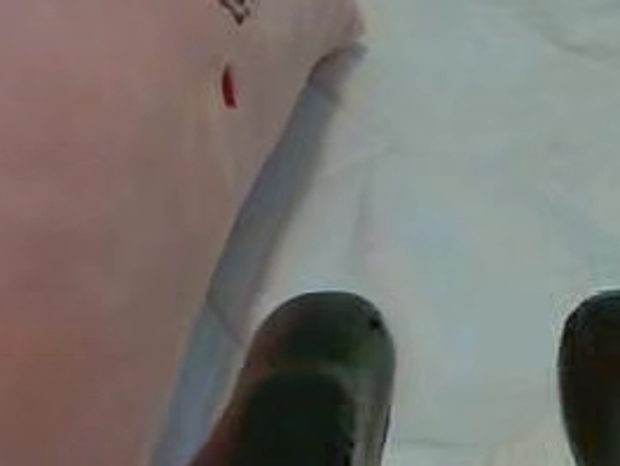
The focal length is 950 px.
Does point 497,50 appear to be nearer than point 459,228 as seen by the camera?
No

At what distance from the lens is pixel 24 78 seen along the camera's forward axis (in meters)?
0.201

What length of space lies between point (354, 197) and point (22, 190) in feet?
0.454

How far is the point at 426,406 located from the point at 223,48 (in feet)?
0.379

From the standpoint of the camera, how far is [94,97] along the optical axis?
215mm

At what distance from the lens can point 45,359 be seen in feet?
0.605

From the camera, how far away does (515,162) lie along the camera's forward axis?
0.318 m

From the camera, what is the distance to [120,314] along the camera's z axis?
8.14 inches

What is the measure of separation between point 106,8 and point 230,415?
172 millimetres

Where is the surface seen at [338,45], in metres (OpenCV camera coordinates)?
(0.012, -0.074, 0.378)

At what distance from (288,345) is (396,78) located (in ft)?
0.965

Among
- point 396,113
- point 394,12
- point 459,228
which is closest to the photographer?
point 459,228

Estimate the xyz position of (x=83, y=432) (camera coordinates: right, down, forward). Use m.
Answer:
(-0.044, 0.039, 0.190)

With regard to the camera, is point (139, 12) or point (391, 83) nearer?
point (139, 12)

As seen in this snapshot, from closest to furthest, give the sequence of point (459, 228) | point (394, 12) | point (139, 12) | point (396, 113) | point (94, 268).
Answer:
point (94, 268) → point (139, 12) → point (459, 228) → point (396, 113) → point (394, 12)

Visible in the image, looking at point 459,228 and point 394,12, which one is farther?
point 394,12

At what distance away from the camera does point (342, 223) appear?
0.299 metres

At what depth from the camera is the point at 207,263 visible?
251 mm

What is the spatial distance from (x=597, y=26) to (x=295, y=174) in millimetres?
160

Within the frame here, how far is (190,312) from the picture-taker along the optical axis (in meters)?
0.239

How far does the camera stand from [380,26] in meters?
0.407

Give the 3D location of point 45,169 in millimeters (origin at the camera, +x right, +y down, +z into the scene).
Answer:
(-52, -13, 196)

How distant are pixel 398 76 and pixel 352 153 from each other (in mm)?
57
